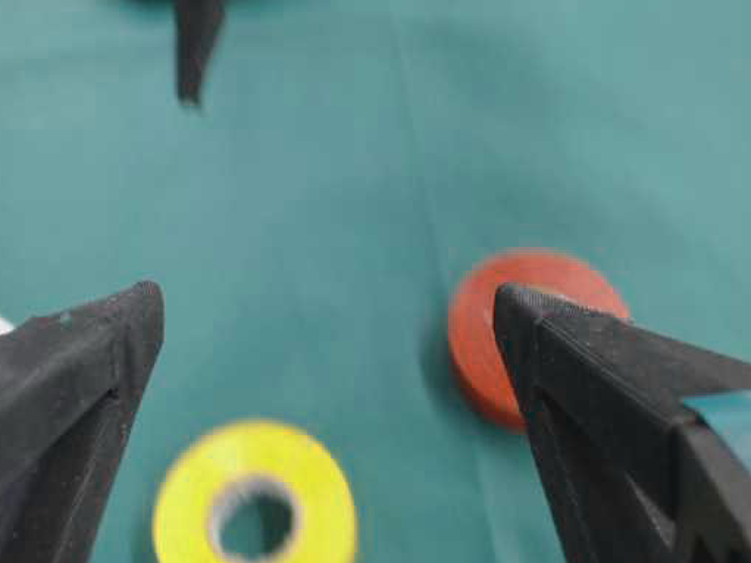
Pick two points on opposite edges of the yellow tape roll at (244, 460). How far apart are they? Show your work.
Actual size ≈ 7.5 cm
Edge pixels: (156, 502), (351, 502)
Size in pixels = 351 − 156 = 195 px
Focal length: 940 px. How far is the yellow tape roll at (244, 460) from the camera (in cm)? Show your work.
Distance from the camera = focal length × actual size / size in pixels = 940 × 7.5 / 195 = 36.2 cm
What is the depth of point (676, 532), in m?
0.100
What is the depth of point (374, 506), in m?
0.371
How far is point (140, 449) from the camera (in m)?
0.391
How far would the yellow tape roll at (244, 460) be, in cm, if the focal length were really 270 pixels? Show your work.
Distance from the camera = focal length × actual size / size in pixels = 270 × 7.5 / 195 = 10.4 cm
